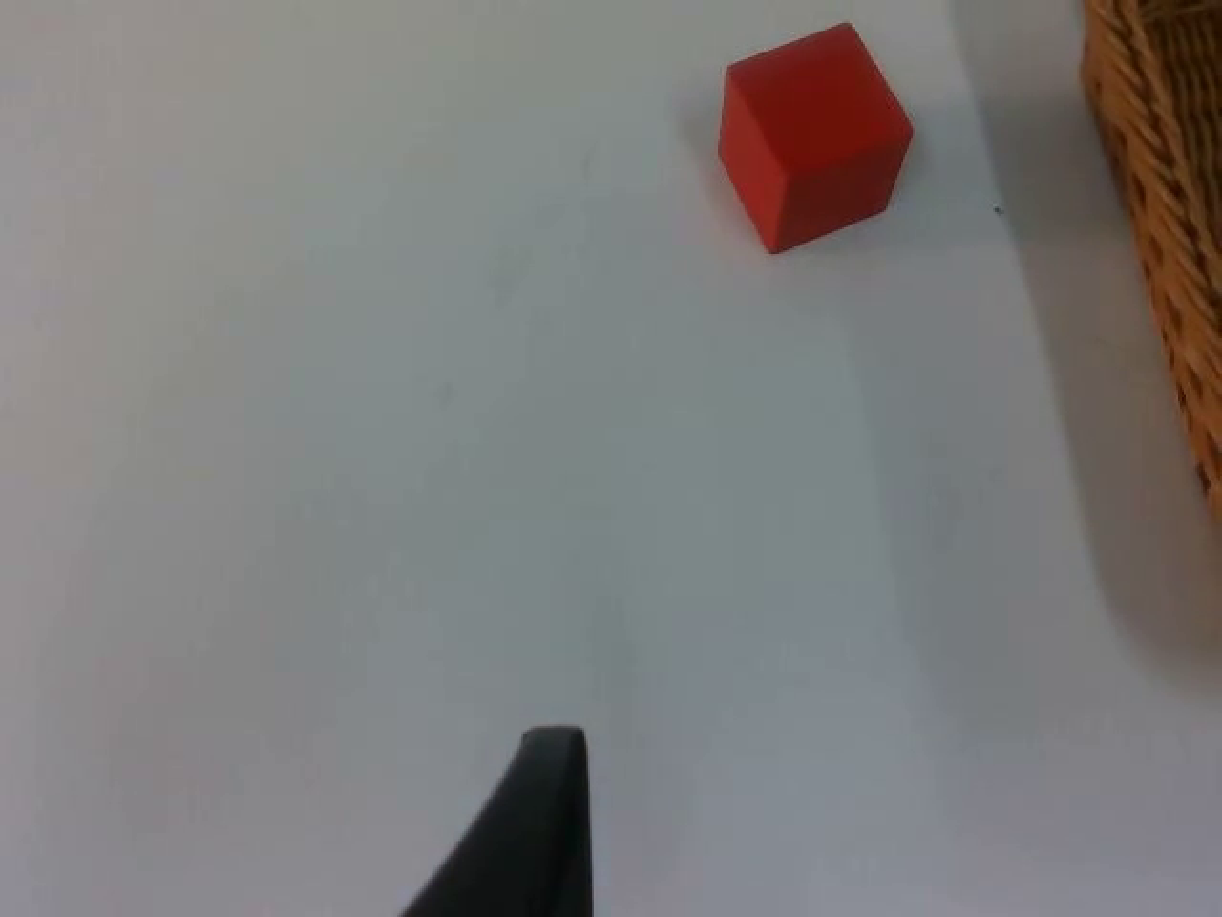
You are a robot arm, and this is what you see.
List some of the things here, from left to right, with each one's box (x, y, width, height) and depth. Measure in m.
- red cube: [720, 23, 193, 231], 0.389 m
- brown wicker basket: [1083, 0, 139, 514], 0.373 m

